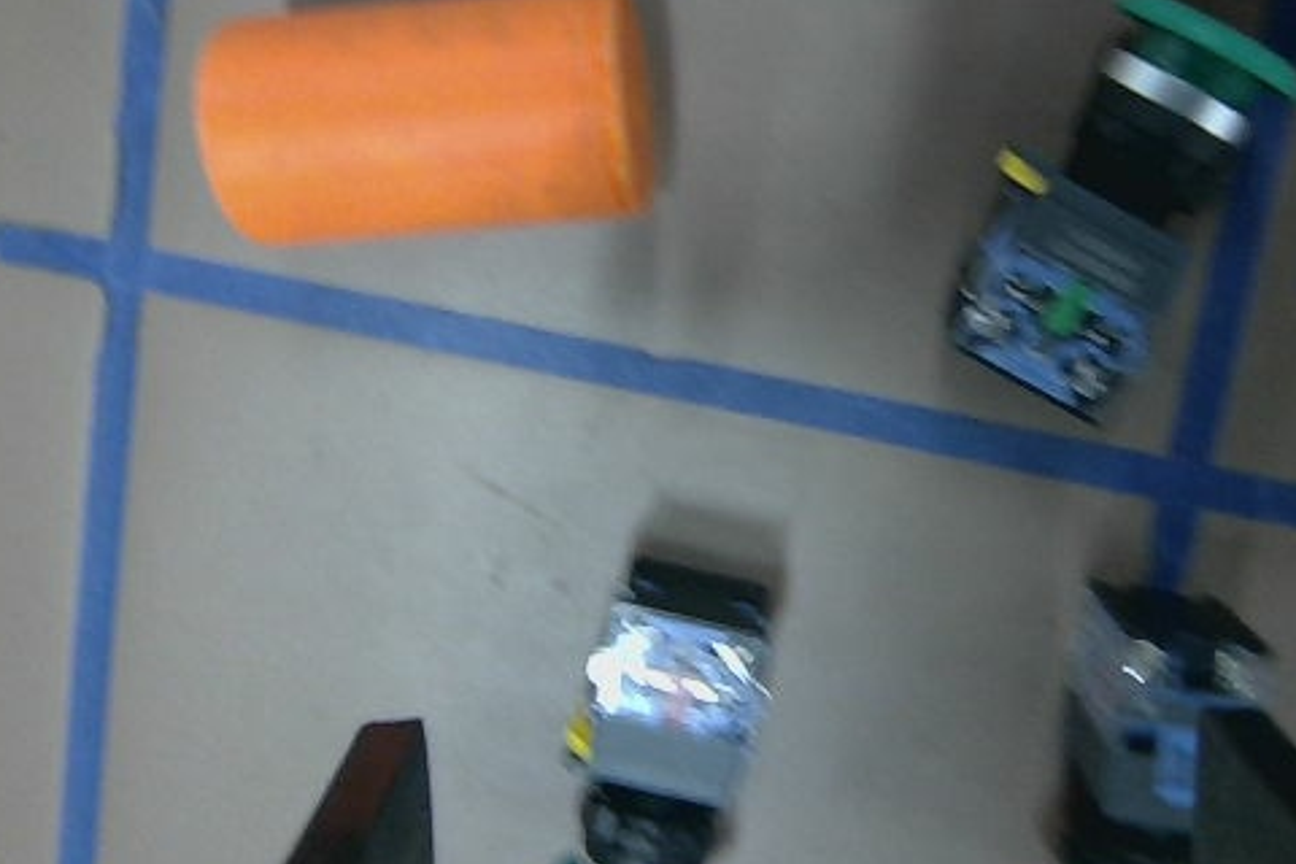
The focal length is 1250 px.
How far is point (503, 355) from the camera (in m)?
0.265
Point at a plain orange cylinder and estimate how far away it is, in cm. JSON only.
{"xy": [376, 120], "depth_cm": 23.7}
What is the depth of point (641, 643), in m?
0.257
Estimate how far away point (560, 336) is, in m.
0.262
